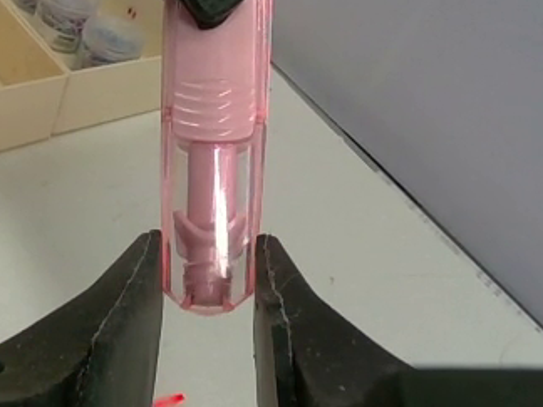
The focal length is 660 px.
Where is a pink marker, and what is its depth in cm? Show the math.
Position in the image: (215, 69)
Opposite edges: (208, 312), (218, 28)
Size in the image = √((218 − 208)² + (312 − 28)²) = 284 px
True size ≈ 6.2 cm
Depth = focal length × true size / size in the image = 660 × 6.2 / 284 = 14.4 cm
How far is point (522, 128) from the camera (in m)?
0.646
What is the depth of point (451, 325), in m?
0.601
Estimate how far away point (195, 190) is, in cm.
14.2
